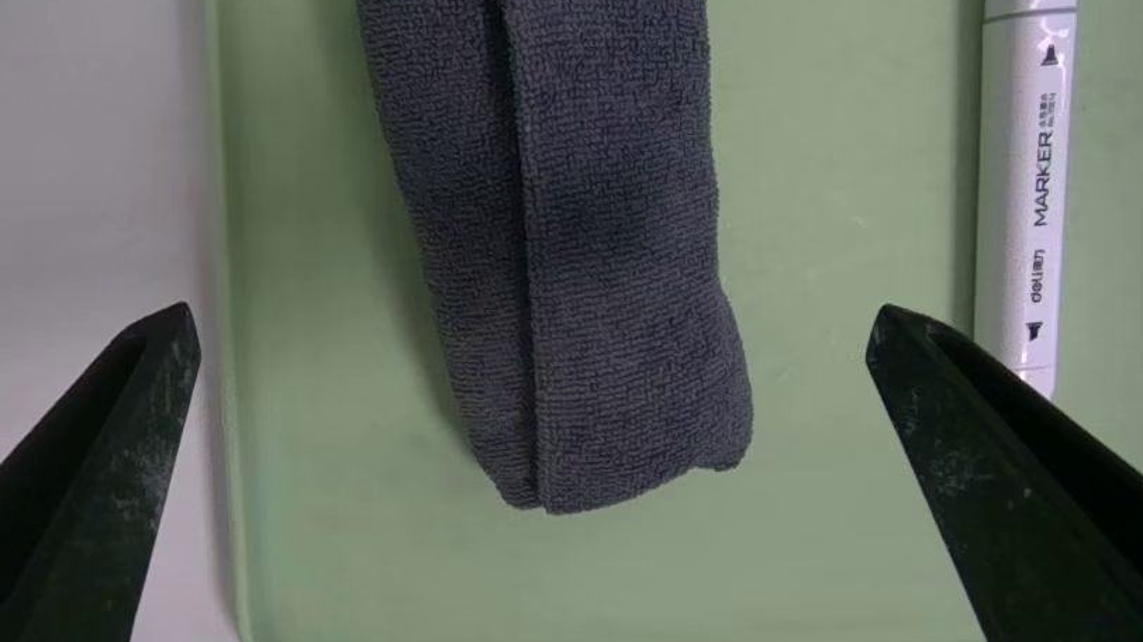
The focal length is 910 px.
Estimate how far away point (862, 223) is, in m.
0.218
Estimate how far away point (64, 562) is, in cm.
8.0
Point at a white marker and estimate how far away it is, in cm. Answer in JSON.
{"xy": [1028, 30], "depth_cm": 19.7}
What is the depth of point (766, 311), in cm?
21.9
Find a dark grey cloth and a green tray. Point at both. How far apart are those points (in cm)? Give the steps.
Dark grey cloth: pixel (534, 11), depth ≈ 15.4 cm
Green tray: pixel (445, 614), depth ≈ 22.6 cm
Difference in the image plane ≈ 12.3 cm
Depth difference = 22.6 − 15.4 = 7.2 cm
Straight-line distance = √(difference in the image plane² + depth difference²) = √(12.3² + 7.2²) = 14.3 cm
